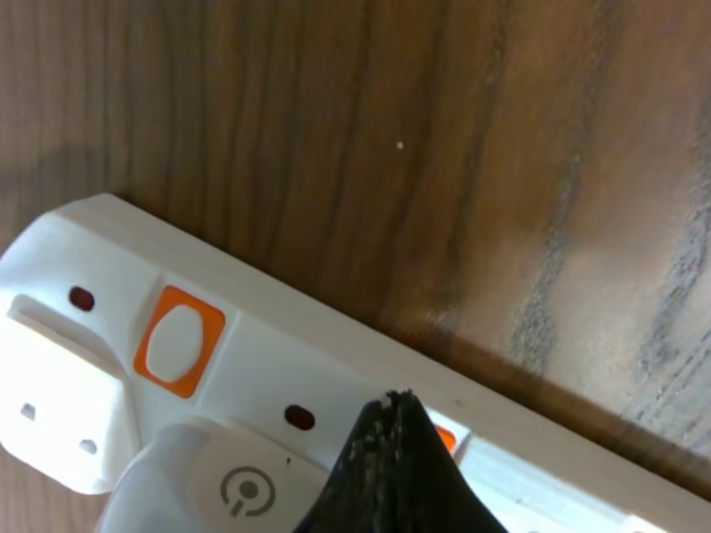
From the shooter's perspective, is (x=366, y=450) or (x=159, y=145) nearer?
(x=366, y=450)

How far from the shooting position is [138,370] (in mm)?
109

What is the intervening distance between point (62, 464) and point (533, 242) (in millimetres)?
130

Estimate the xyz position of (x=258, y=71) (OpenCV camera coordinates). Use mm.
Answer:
(-21, -42, 103)

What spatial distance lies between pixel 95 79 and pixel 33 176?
0.123 ft

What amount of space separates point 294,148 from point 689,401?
0.101 m

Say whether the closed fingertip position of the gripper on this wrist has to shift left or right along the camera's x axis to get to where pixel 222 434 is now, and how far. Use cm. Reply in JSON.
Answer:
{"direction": "left", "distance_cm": 3.0}

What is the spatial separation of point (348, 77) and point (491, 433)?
7.9 centimetres

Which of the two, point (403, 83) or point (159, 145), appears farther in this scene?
point (159, 145)

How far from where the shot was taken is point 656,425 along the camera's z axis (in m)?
0.104

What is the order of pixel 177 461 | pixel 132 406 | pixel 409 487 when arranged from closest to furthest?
pixel 409 487 → pixel 177 461 → pixel 132 406

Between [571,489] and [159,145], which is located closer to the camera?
[571,489]

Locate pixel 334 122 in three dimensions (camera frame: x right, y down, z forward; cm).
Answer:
(-0.4, -3.1, 10.1)

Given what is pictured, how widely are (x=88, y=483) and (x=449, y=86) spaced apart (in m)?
0.132

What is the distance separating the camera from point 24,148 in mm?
132

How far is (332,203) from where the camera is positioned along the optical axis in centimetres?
10.9

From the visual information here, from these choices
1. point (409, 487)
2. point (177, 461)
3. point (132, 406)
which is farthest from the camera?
point (132, 406)

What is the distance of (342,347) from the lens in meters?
0.105

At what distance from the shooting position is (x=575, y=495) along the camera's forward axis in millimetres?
96

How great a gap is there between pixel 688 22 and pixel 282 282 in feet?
0.316

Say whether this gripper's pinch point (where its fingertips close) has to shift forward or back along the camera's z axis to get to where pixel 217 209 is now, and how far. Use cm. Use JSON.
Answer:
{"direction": "forward", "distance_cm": 2.4}

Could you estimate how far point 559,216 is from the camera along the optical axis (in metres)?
0.095

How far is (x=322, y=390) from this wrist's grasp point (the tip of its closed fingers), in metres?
0.015

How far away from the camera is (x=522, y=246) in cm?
9.9

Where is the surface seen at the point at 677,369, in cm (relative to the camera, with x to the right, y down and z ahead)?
(6.8, 2.2, 9.8)

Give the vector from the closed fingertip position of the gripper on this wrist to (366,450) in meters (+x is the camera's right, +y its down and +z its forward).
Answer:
(-0.001, -0.005, -0.019)

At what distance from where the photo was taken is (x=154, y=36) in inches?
4.24
